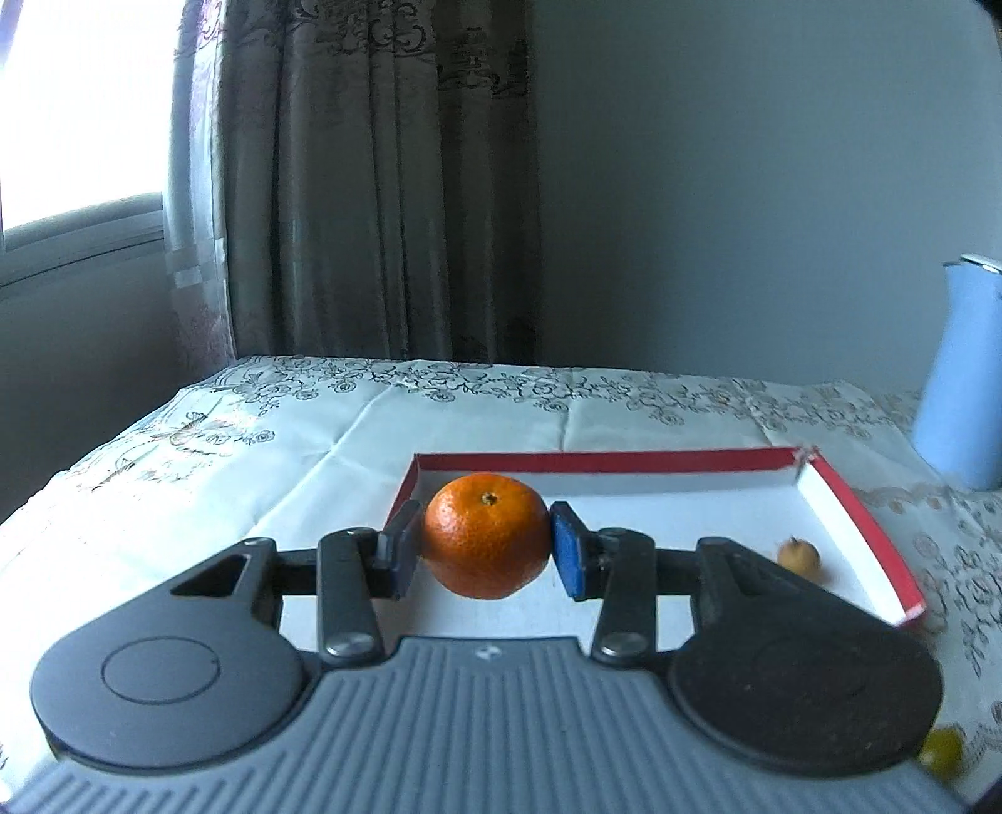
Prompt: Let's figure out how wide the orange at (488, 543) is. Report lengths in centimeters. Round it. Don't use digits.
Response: three centimetres

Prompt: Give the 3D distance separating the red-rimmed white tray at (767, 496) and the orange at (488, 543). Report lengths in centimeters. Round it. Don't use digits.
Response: thirty centimetres

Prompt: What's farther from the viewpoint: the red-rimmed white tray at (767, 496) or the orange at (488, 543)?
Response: the red-rimmed white tray

